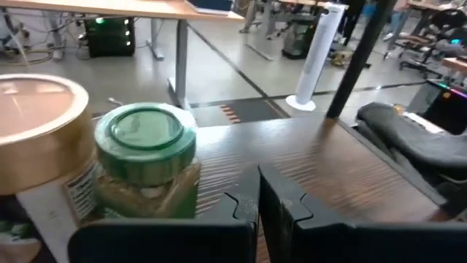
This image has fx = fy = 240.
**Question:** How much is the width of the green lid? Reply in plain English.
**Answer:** The estimated width of the green lid is 3.9 centimetres.

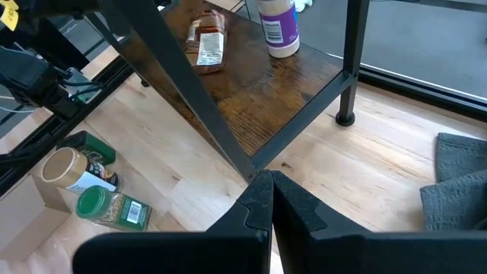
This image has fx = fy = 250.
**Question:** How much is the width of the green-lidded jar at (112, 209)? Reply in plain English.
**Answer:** The estimated width of the green-lidded jar at (112, 209) is 4.8 centimetres.

